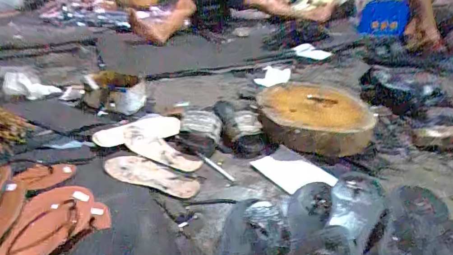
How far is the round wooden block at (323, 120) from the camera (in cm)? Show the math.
Edge pixels: (256, 101), (376, 124)
Real span ≈ 36.6 cm
Span in pixels = √((376 − 256)² + (124 − 101)²) = 122 px
Focal length ≈ 340 px
Distance = focal length × real span ÷ span in pixels = 340 × 36.6 ÷ 122 = 102.0 cm
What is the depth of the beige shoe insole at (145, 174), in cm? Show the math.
Edge pixels: (104, 161), (199, 189)
Real span ≈ 24.0 cm
Span in pixels = √((199 − 104)² + (189 − 161)²) = 99 px
Distance = focal length × real span ÷ span in pixels = 340 × 24.0 ÷ 99 = 82.4 cm
